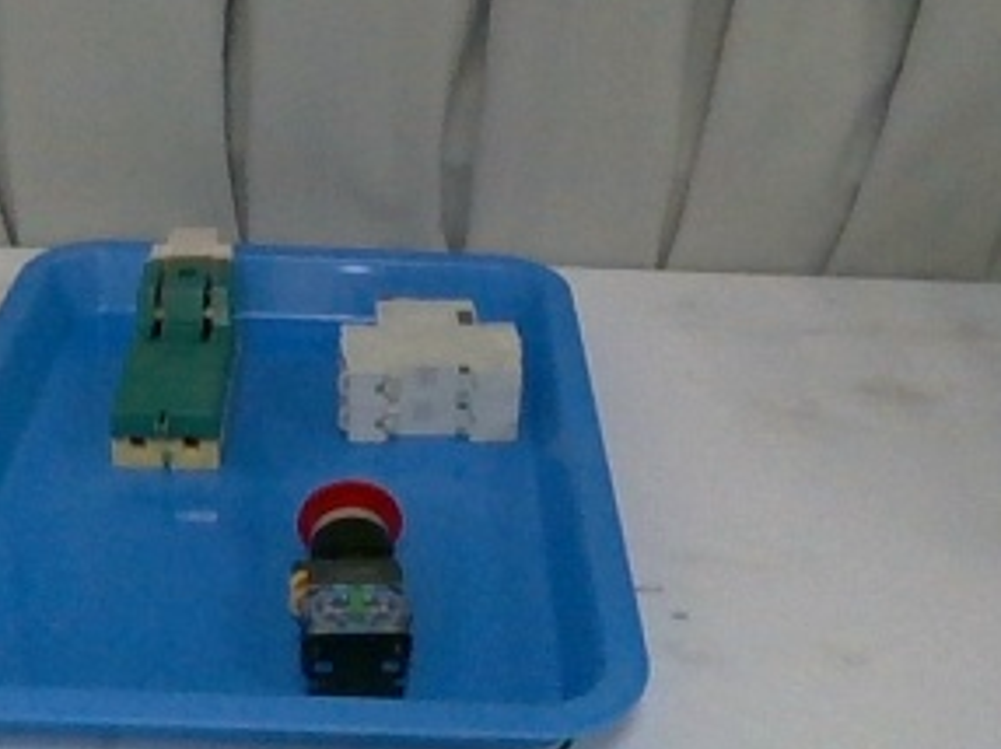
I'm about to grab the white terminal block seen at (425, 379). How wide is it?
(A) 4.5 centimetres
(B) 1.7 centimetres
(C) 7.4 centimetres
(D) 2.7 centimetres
C
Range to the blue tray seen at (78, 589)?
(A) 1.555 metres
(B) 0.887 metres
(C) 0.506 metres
C
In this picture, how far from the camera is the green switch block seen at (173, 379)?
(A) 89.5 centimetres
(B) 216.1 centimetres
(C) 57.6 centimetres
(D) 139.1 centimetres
C
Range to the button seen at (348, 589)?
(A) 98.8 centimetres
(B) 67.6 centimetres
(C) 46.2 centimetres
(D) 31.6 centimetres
C
